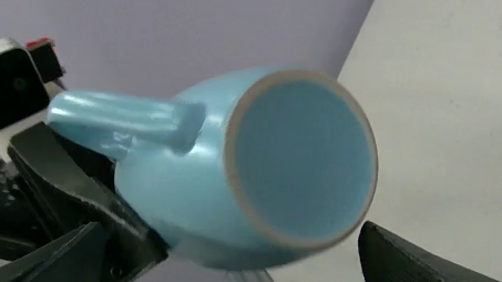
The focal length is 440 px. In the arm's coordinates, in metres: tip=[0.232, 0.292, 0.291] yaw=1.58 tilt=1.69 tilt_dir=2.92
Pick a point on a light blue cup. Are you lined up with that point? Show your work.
Light blue cup: pixel (249, 169)
Spot straight below the gripper: (228, 225)
Offset right in the picture ≈ 0.029 m
Offset up in the picture ≈ -0.008 m, after correcting for the viewing angle (in raw pixels, the point is above the landing spot)
Picture right, in the arm's axes = (cos(yaw), sin(yaw)) = (cos(1.58), sin(1.58)) = (-0.009, 1.000)
Picture up, in the arm's axes = (-sin(yaw), cos(yaw)) = (-1.000, -0.009)
Move = offset right × picture right + offset up × picture up = 0.029 × (-0.009, 1.000) + (-0.008) × (-1.000, -0.009) = (0.008, 0.029) m
Target = tip + move = (0.232, 0.292) + (0.008, 0.029) = (0.240, 0.321) m
Length of the move = √(0.008² + 0.029²) = 0.030 m
Lined up (within 0.02 m)? 0.030 ≥ 0.02, so no
